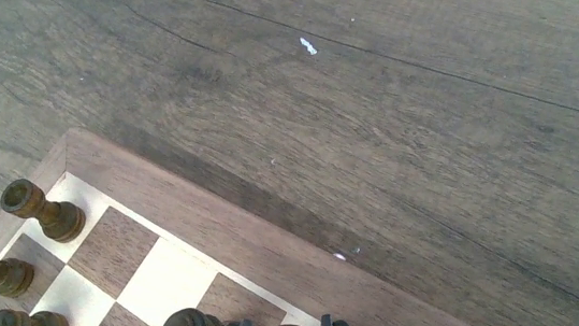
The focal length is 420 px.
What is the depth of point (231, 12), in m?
0.254
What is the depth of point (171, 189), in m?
0.178
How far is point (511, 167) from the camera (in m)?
0.176
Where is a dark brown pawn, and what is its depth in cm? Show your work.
Position in the image: (24, 200)
Edges: (3, 190), (80, 231)
Span in pixels = sqrt((80 - 3)^2 + (231 - 190)^2) = 87 px
Real span ≈ 3.3 cm
Depth = focal length * real span / span in pixels = 420 * 3.3 / 87 = 15.9 cm
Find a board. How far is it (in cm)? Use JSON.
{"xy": [162, 246], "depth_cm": 16.8}
